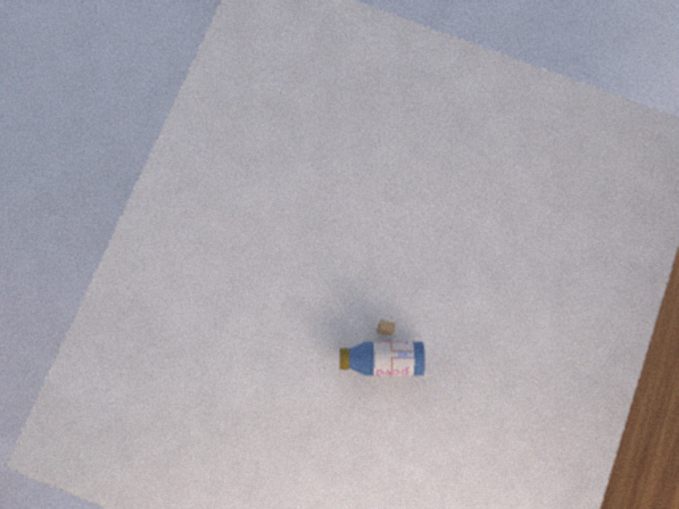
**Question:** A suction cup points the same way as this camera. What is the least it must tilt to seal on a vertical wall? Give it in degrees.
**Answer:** 79

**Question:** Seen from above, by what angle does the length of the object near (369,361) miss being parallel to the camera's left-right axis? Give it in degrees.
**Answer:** 0

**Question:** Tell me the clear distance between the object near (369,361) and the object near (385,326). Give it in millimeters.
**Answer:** 9

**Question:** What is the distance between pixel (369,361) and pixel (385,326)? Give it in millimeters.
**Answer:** 52

